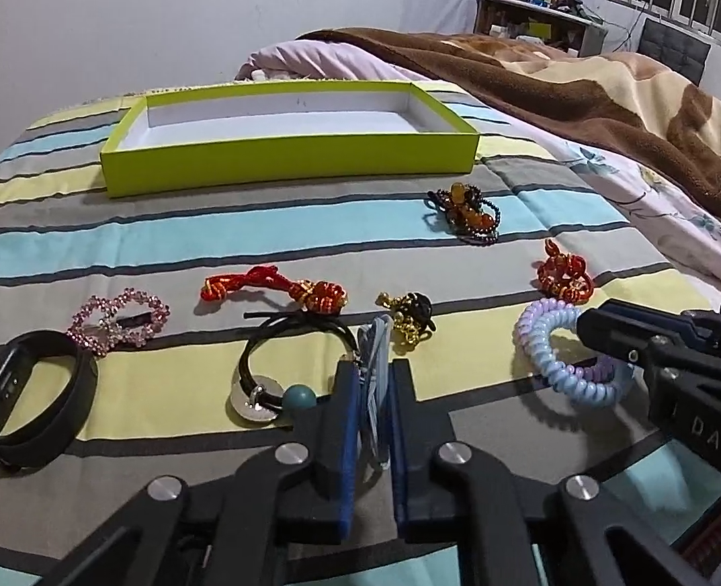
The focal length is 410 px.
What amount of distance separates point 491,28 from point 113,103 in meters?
2.382

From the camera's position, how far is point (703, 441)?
8.2cm

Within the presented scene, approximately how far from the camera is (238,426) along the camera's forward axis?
14.2 centimetres

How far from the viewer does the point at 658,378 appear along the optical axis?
0.108 m

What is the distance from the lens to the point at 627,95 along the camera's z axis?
63.6cm

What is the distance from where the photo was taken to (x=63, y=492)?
10.7 centimetres

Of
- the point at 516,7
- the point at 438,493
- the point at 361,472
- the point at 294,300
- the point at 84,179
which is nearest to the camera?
the point at 438,493

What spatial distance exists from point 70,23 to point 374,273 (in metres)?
1.267

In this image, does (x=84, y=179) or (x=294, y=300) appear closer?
(x=294, y=300)

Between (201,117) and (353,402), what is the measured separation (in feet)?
1.176

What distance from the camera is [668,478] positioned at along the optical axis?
0.410ft

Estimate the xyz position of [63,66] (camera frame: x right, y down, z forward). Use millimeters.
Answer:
(-886, -643, 845)

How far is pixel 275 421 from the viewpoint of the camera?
0.480 ft

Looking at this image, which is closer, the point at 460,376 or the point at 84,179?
the point at 460,376

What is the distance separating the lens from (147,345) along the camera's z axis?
0.165 meters

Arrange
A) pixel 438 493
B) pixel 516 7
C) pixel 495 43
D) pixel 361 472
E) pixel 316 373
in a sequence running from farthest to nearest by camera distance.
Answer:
pixel 516 7 → pixel 495 43 → pixel 316 373 → pixel 361 472 → pixel 438 493

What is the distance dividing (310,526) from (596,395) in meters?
0.138

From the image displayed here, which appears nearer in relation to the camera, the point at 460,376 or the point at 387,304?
the point at 460,376

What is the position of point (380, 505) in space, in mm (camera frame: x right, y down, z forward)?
(6, 70, 124)

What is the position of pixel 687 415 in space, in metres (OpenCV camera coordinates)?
(0.097, 0.039, 0.091)

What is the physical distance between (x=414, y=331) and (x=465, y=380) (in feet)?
0.098

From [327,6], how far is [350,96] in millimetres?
1363

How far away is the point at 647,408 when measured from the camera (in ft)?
0.503
